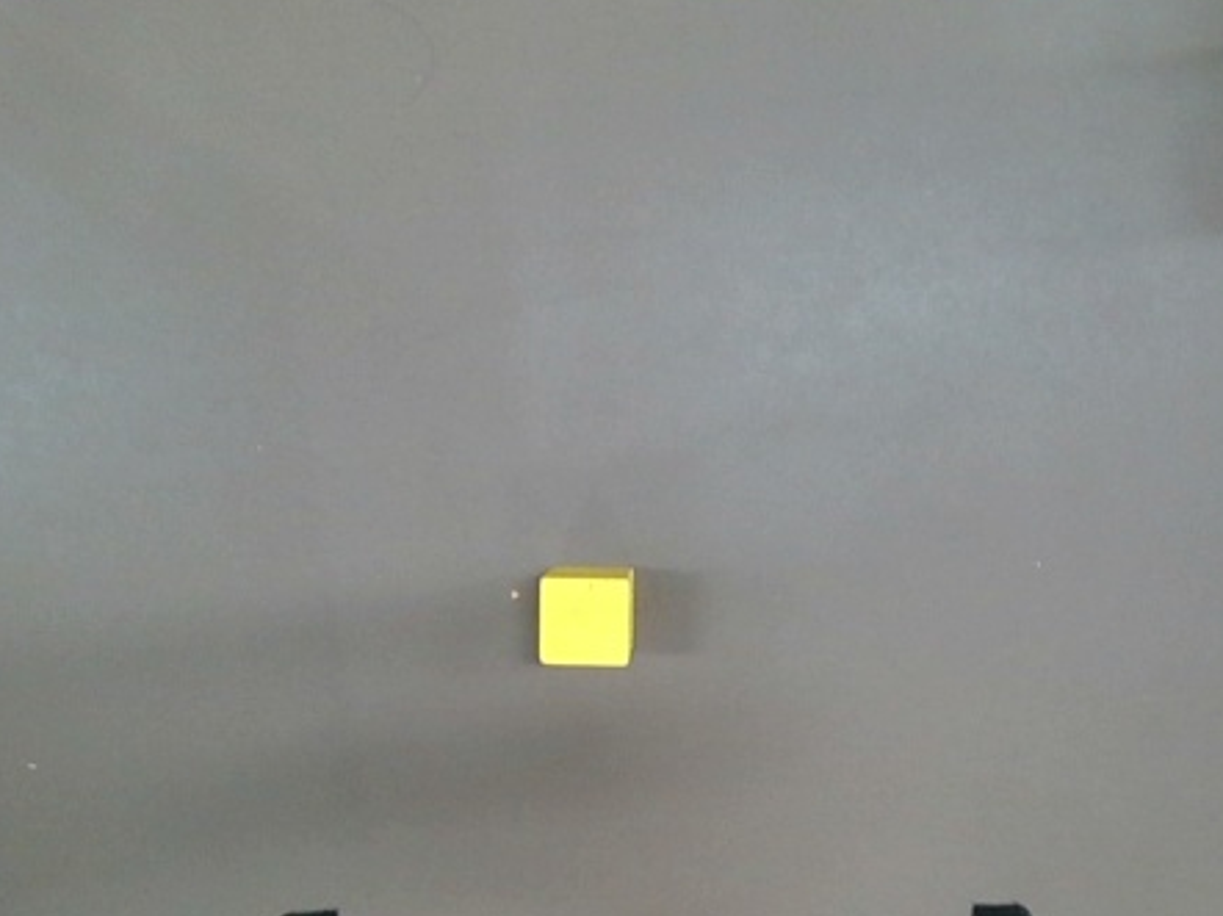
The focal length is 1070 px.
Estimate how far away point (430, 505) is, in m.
0.635
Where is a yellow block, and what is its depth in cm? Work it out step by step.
Location: (585, 604)
Opposite edges: (586, 568), (586, 665)
Span in the image = 665 - 568 = 97 px
Real span ≈ 5.4 cm
Depth = focal length · real span / span in the image = 1070 · 5.4 / 97 = 59.6 cm
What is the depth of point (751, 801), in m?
0.659
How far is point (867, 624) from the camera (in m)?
0.645
